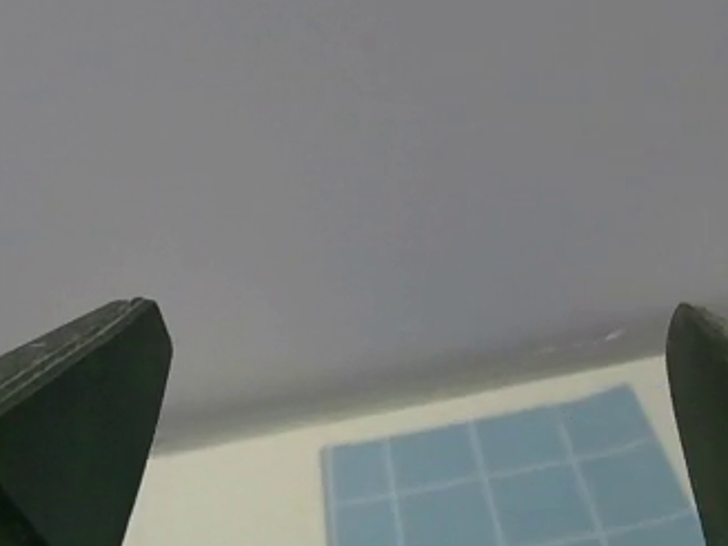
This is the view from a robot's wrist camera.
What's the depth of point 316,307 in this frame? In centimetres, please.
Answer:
Approx. 84.8 centimeters
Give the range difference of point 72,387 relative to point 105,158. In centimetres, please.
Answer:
Approx. -60.6 centimeters
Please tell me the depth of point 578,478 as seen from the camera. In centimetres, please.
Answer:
Approx. 76.1 centimeters
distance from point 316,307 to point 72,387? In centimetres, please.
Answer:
Approx. 73.1 centimeters
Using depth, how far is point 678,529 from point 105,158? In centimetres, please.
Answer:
Approx. 55.7 centimeters
